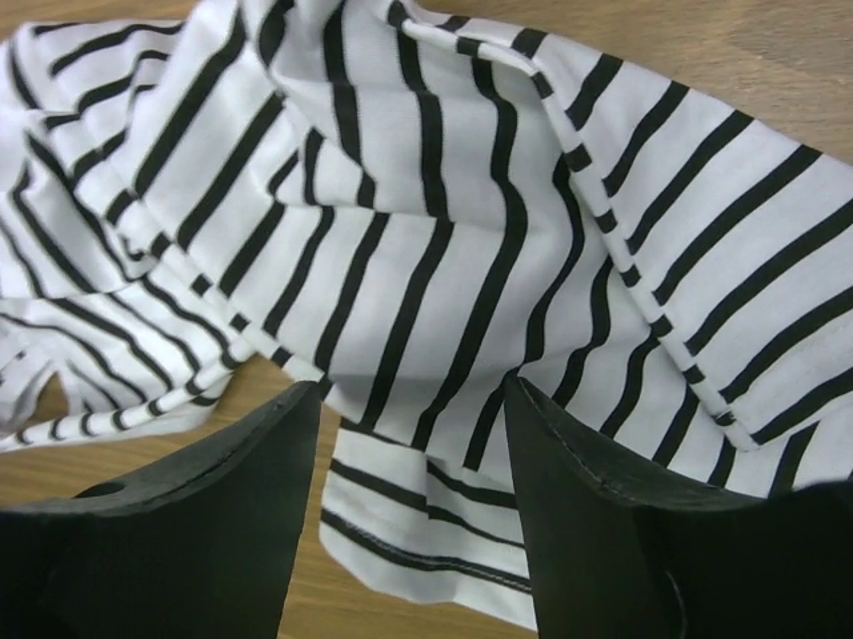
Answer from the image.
### how far r the fingers from the black strip located at (797,163)
No need to be exact.
That's about 117 millimeters.

### How far would my fingertips travel in a straight line to get to the cloth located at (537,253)? No need to be exact.
About 52 millimeters straight-line.

